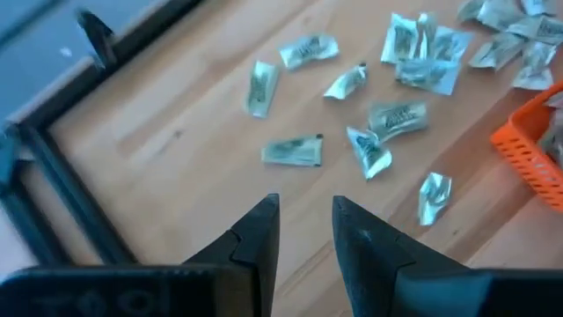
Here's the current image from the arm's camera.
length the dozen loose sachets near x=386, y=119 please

6.1 centimetres

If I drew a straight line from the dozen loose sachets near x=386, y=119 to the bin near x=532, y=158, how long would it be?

12.7 centimetres

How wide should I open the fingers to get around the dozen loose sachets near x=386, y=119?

3.4 centimetres

